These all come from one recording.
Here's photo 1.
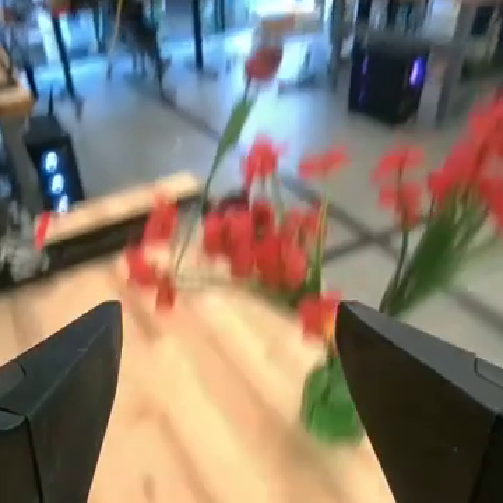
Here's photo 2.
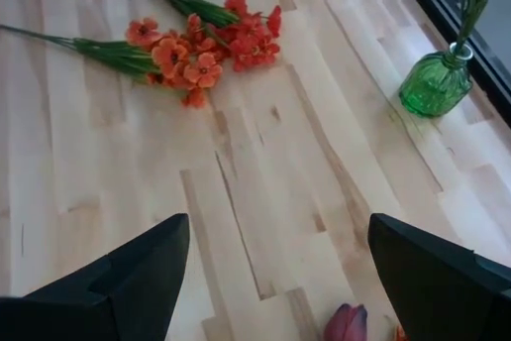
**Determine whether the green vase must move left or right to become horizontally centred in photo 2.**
left

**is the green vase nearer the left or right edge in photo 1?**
right

